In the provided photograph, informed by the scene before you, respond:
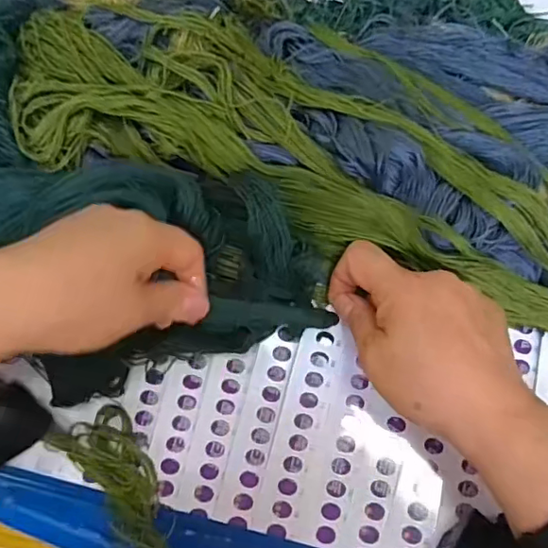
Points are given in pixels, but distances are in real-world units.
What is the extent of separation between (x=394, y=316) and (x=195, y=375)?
145 mm

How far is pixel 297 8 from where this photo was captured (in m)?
0.43

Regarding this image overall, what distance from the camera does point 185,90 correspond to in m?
0.35

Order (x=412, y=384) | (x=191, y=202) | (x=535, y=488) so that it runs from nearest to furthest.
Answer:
(x=535, y=488) → (x=412, y=384) → (x=191, y=202)

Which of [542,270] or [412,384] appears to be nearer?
[412,384]

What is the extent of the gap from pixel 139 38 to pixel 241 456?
28.1 centimetres

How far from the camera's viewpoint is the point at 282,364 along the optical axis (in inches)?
14.24

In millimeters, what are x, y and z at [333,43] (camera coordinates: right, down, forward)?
(42, -159, 384)

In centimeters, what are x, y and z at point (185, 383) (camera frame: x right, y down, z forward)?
(-5.6, 7.2, 36.8)

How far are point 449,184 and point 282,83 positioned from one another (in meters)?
0.13

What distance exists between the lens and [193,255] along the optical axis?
33.5 centimetres

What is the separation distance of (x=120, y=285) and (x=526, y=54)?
30.0cm

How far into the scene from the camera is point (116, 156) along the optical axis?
363 millimetres

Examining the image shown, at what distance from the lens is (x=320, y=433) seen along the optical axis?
34.6cm

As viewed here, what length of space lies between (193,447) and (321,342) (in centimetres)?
10.5

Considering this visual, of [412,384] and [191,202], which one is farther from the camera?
[191,202]

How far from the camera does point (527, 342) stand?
1.139 ft

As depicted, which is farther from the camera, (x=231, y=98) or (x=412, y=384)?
(x=231, y=98)

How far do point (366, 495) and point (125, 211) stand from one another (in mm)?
218

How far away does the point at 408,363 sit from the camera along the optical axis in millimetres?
286

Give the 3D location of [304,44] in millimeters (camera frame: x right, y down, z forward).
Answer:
(22, -157, 383)

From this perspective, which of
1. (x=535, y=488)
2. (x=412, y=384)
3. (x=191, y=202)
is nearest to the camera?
(x=535, y=488)

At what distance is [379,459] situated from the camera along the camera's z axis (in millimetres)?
337
